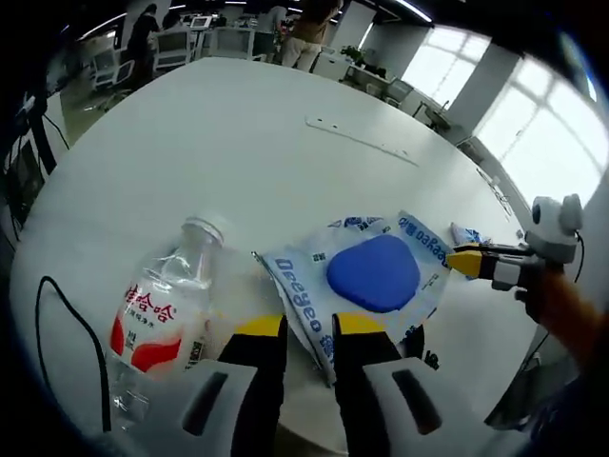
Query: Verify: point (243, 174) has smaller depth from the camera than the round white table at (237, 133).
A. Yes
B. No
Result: A
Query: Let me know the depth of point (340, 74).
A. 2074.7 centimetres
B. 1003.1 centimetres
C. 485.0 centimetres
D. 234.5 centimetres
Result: D
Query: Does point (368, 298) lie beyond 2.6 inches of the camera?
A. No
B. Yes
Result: B
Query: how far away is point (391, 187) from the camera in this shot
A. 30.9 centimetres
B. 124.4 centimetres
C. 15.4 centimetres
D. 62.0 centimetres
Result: A
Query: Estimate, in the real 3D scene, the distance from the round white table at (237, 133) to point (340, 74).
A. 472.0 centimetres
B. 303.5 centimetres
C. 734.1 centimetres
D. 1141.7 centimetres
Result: B
